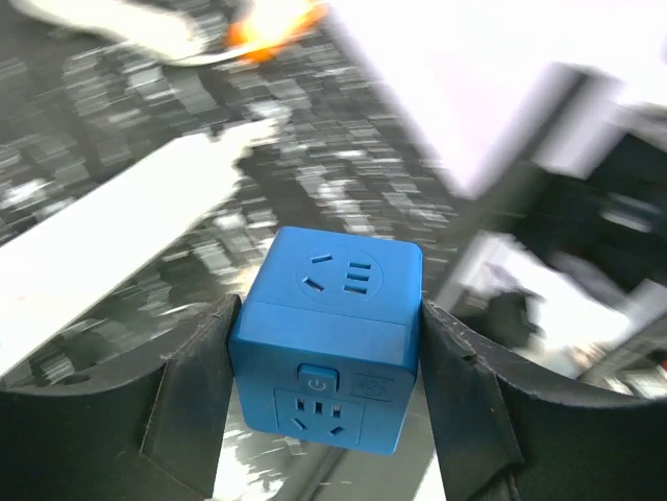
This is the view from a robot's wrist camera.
With pixel rows counted downward from the top edge, which has the larger row number, the white power strip or the blue cube adapter?
[A] the blue cube adapter
[B] the white power strip
A
Suppose a cable pulls the white power strip and the blue cube adapter toward the lens at the same speed. Does the white power strip arrive first?
[A] yes
[B] no
B
If this were one lens of a stereo pair, which would show the larger disparity between left and right images: the white power strip or the blue cube adapter?
[A] the blue cube adapter
[B] the white power strip
A
Does nudging the blue cube adapter toward the right edge of the picture mean closing in on the white power strip sideways?
[A] no
[B] yes
A
If a divider were set up midway between the white power strip and the blue cube adapter, which compartment would the blue cube adapter end up in, from the camera's view: right or left?
[A] left
[B] right
B
